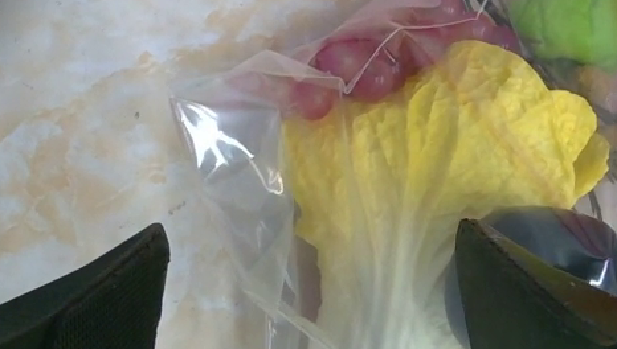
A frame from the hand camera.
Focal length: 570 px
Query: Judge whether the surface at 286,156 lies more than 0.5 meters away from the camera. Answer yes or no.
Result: no
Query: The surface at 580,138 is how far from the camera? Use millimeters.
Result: The surface at 580,138 sits about 227 millimeters away.
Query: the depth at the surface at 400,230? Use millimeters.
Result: It's about 209 millimeters away.
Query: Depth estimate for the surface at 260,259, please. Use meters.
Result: Around 0.255 meters.
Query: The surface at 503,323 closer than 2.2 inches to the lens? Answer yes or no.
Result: no
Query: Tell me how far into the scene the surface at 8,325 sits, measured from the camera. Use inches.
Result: Approximately 3.1 inches.
